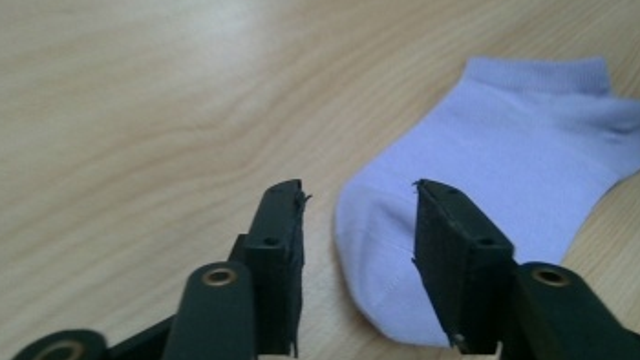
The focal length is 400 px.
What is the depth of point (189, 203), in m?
0.152
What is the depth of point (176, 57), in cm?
19.4
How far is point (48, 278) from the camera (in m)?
0.131
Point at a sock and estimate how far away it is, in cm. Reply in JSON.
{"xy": [529, 139], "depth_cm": 18.6}
